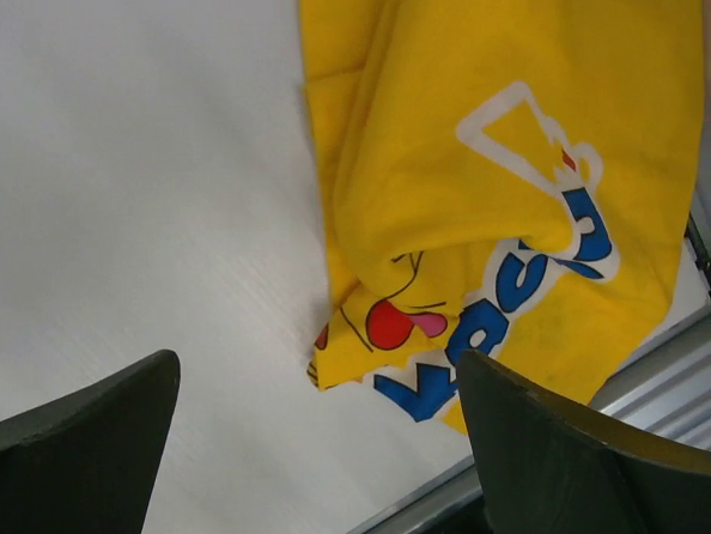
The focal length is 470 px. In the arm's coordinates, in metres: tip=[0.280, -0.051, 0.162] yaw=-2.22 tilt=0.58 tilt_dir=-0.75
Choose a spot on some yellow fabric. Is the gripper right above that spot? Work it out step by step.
Yellow fabric: at (480, 126)
Spot straight below the gripper: (302, 253)
Gap right in the image ≈ 0.085 m
Gap up in the image ≈ 0.075 m
Image right, in the arm's axes = (cos(yaw), sin(yaw)) = (cos(-2.22), sin(-2.22)) = (-0.605, -0.797)
Image up, in the arm's axes = (-sin(yaw), cos(yaw)) = (0.797, -0.605)
Move = gap right × image right + gap up × image up = 0.085 × (-0.605, -0.797) + 0.075 × (0.797, -0.605) = (0.008, -0.113) m
New position = tip + move = (0.280, -0.051) + (0.008, -0.113) = (0.288, -0.164) m
Distance to move = √(0.008² + (-0.113)²) = 0.113 m
Lined up (within 0.02 m)? 0.113 ≥ 0.02, so no
